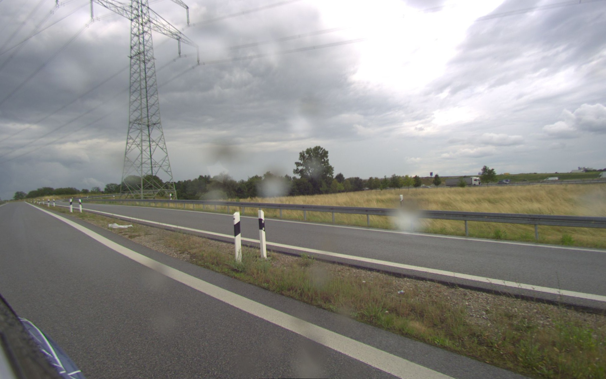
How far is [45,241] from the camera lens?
10020 mm

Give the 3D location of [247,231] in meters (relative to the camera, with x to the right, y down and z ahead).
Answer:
(-1.83, 1.52, 11.34)

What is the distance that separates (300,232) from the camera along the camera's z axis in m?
11.3

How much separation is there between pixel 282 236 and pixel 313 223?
14.7 feet

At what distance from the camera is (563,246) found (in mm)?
8353

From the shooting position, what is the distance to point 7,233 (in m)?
12.8

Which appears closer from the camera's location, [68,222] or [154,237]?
[154,237]

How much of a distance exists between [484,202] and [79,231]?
28.7 metres

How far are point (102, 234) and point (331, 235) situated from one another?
8171mm

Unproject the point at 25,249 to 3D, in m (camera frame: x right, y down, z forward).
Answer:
(-7.49, 1.64, 8.63)

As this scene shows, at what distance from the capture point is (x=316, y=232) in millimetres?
11222

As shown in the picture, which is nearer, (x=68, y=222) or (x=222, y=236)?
(x=222, y=236)

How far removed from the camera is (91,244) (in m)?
9.31

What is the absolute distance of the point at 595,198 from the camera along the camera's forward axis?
26.4 meters

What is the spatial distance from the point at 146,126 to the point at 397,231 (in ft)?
267

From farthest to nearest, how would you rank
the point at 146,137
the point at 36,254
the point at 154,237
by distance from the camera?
1. the point at 146,137
2. the point at 154,237
3. the point at 36,254

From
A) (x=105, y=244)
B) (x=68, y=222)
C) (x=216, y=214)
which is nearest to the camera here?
(x=105, y=244)

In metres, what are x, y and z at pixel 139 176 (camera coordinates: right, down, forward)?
(-38.73, -2.94, 76.79)

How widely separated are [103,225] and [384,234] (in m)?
12.8

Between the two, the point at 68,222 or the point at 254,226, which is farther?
the point at 68,222

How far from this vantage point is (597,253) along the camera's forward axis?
733cm

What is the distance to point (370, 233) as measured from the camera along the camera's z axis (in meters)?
11.0

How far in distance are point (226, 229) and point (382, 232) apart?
5869mm
